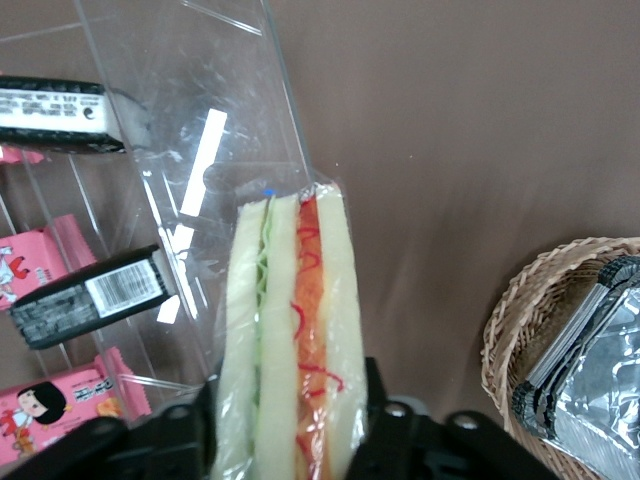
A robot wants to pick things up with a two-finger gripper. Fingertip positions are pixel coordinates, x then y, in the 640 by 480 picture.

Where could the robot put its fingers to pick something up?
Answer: [[96, 241], [138, 326]]

